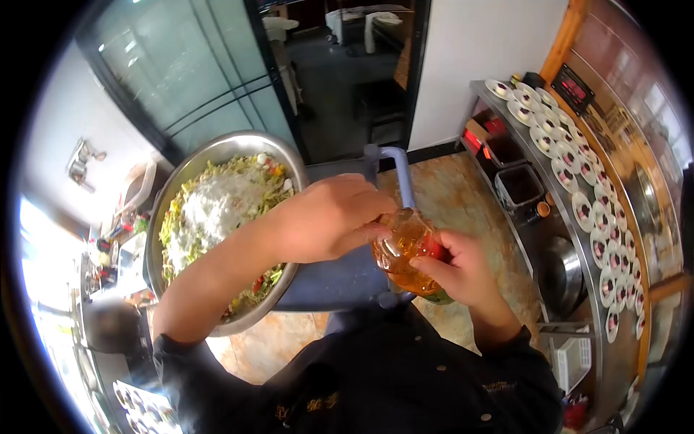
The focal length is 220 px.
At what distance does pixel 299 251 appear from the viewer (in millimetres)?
206

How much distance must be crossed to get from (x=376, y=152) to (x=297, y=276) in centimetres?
44.7

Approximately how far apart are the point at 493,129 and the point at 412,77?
2.772ft

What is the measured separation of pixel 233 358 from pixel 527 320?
2.521 meters

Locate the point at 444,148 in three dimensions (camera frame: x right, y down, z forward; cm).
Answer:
(82.6, -70.9, 201.9)

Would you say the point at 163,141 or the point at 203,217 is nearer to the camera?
the point at 203,217

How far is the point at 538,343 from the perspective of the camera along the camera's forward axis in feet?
4.089

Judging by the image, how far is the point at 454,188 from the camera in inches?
73.00

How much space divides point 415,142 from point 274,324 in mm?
1904

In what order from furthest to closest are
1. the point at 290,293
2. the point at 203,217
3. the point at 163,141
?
the point at 163,141
the point at 290,293
the point at 203,217

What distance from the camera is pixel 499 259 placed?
1.562 meters

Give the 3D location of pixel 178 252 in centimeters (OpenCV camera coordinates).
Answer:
(-50.7, 9.0, 45.6)

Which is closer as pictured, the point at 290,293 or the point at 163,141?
the point at 290,293

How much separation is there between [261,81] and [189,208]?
85.0cm

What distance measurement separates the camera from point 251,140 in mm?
654

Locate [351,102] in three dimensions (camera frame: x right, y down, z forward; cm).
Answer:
(-9.4, -117.0, 198.3)

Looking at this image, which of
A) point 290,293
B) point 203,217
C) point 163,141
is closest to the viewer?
point 203,217

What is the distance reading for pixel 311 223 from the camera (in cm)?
19.6

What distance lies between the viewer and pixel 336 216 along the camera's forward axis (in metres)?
0.193

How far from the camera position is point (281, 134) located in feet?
4.145

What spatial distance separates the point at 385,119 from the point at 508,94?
106.9 centimetres

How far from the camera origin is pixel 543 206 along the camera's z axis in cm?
127.9
